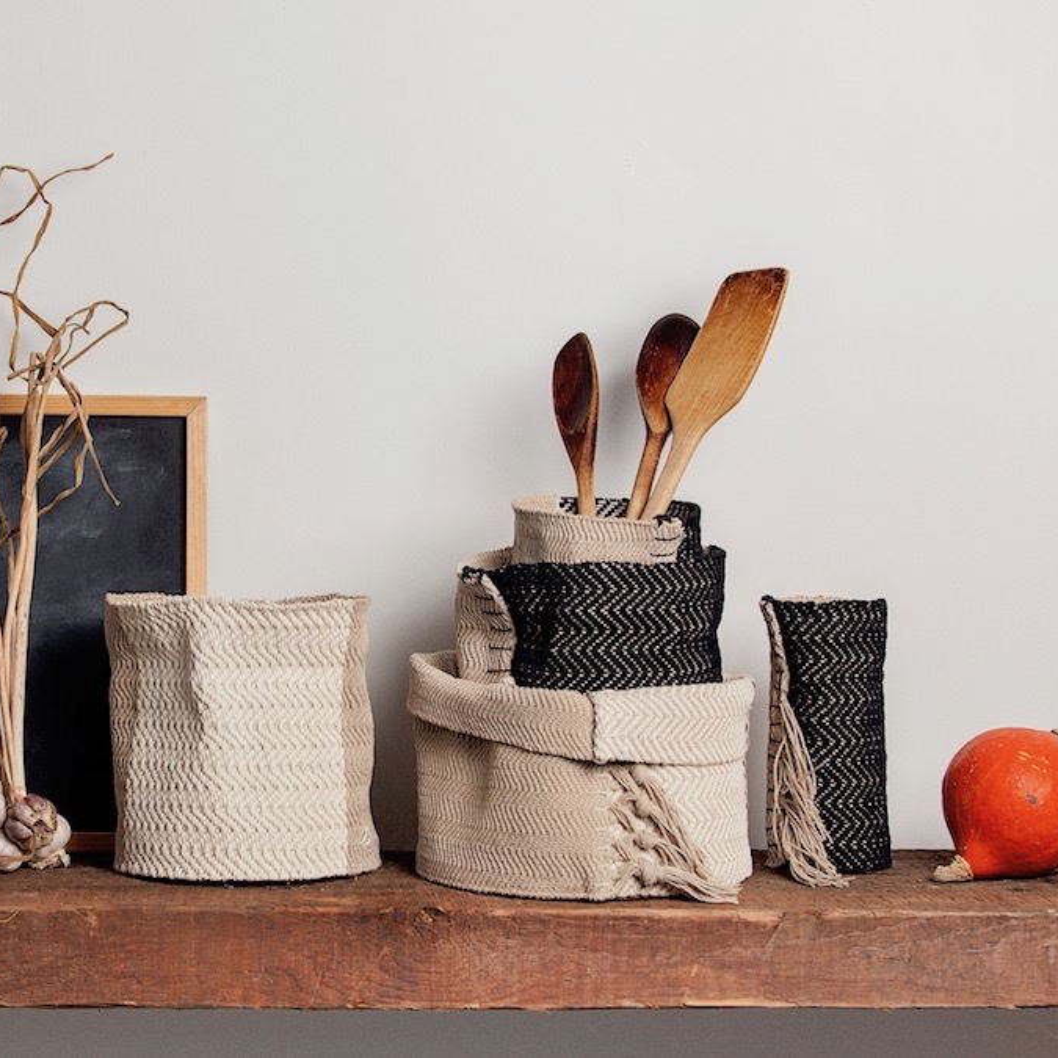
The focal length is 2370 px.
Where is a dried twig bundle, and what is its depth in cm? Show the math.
Location: (35, 438)
Edges: (7, 166), (24, 861)
Size in the image = √((24 − 7)² + (861 − 166)²) = 695 px
Physical size ≈ 45.4 cm
Depth = focal length × physical size / size in the image = 2370 × 45.4 / 695 = 154.8 cm
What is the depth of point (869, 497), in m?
1.604
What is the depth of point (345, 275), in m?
1.601
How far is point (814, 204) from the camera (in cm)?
160.4
